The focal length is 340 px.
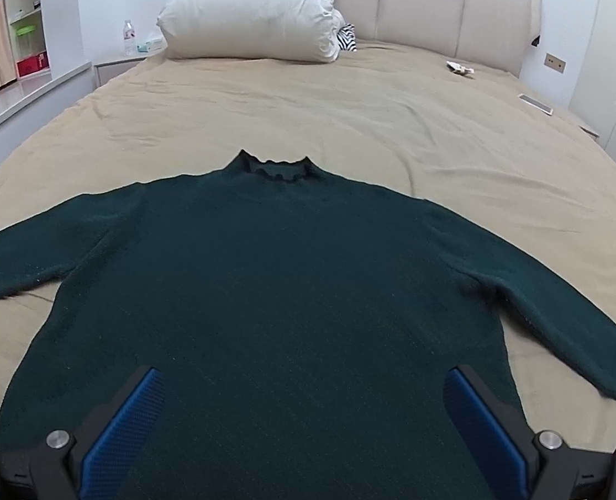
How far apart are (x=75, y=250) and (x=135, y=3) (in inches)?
74.33

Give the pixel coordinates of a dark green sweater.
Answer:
(280,283)

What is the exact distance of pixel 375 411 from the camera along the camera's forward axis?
0.242 meters

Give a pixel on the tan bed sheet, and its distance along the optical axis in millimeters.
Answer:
[412,129], 685 millimeters

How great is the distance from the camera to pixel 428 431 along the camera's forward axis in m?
0.229

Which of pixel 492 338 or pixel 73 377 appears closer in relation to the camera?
pixel 73 377

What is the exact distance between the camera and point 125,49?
1.488 meters

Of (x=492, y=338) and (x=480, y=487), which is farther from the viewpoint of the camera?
(x=492, y=338)

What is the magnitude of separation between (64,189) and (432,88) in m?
1.086

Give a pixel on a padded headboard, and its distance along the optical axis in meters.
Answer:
[423, 2], 1.414 meters

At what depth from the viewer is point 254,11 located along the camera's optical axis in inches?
36.87

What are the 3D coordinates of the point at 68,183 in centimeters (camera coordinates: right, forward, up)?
(-39.4, 44.9, 11.6)

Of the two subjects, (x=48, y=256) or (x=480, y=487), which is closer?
(x=480, y=487)

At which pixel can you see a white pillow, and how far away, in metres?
[253,5], 0.925 metres

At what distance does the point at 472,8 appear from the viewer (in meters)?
1.402

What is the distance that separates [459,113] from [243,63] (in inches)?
28.69

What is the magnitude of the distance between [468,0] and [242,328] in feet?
6.898

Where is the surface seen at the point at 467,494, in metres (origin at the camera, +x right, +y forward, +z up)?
(0.125, 0.188, -0.186)

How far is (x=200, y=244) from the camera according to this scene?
35.1 cm

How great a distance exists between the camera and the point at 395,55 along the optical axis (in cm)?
138.5

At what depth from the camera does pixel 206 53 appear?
1.056m
